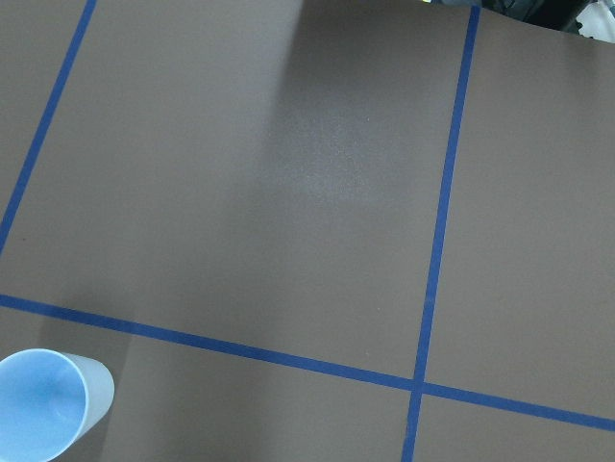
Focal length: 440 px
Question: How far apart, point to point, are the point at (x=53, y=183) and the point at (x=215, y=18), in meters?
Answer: 0.233 m

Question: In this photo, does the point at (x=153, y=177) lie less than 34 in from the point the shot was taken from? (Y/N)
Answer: Y

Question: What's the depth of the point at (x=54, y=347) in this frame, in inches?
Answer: 15.3 in

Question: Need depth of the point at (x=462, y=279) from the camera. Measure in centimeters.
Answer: 42.2 cm

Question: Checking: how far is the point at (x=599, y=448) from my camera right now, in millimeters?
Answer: 397 mm

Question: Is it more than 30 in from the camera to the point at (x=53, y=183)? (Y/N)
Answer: N

